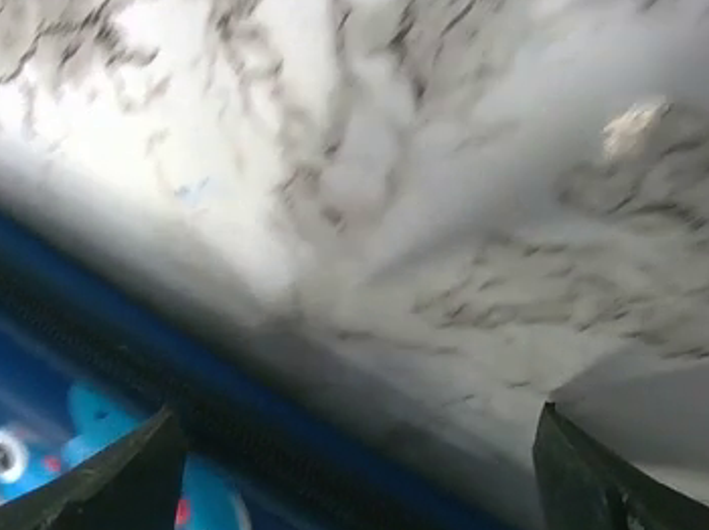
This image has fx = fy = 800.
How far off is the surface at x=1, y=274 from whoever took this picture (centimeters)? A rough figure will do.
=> 18 cm
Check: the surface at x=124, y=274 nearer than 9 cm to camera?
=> no
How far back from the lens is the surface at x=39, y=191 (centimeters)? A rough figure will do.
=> 19 cm
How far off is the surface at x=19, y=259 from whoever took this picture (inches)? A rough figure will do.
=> 7 in
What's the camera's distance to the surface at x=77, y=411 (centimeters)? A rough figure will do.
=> 17 cm
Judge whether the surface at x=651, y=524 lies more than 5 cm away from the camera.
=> yes
